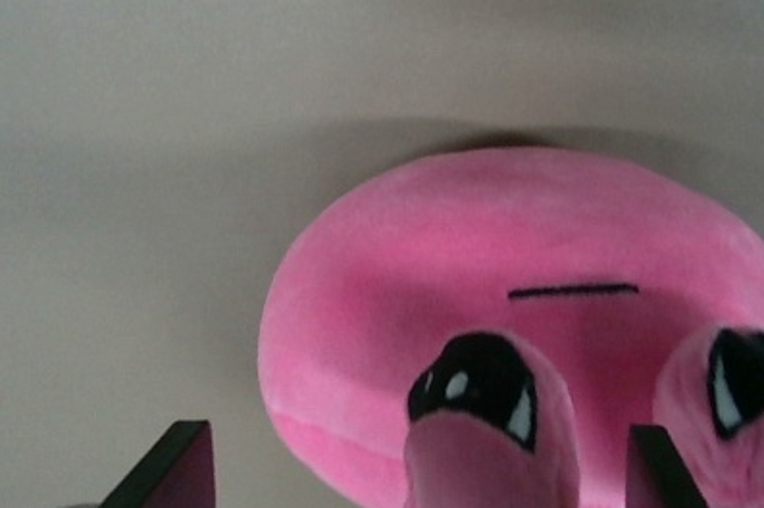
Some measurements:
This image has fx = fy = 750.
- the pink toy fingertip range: 50 millimetres
